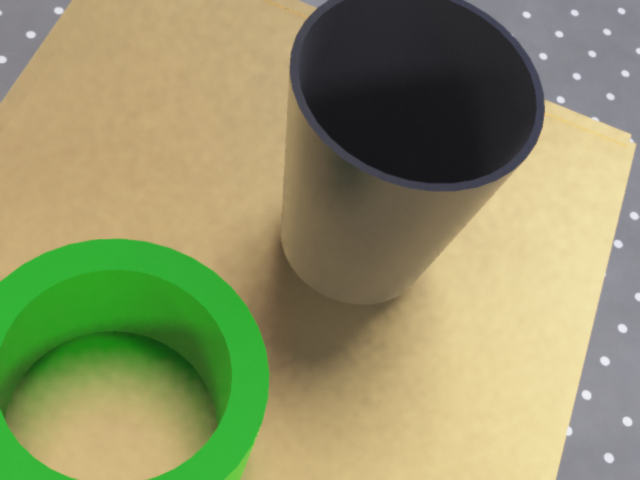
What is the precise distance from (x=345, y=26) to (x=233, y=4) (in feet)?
0.432

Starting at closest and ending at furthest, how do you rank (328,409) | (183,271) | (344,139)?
(183,271), (328,409), (344,139)

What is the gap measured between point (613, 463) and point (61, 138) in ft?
2.521

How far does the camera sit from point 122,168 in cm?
45.6

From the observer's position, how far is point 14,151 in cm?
45.0

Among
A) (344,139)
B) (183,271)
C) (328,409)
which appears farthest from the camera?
(344,139)

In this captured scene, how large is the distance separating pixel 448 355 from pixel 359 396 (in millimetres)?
42

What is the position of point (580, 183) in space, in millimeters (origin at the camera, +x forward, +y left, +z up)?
(498, -118, 26)

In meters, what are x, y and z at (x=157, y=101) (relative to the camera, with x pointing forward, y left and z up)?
(0.477, 0.071, 0.060)

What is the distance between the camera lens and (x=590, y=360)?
3.675 feet

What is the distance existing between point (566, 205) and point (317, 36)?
0.162 metres

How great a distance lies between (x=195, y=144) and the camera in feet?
1.539

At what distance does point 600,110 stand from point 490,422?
0.941m

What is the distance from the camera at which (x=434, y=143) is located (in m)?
0.440

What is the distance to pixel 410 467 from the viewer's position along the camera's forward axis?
1.350 ft

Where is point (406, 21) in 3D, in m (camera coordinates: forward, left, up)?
(0.404, -0.032, 0.081)

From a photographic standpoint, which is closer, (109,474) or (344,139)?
(109,474)

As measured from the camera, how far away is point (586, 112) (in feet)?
4.249

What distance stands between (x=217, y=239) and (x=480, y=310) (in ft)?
0.368

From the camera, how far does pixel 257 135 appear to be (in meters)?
0.478

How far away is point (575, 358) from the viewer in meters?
0.449

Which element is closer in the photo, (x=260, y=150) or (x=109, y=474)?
(x=109, y=474)
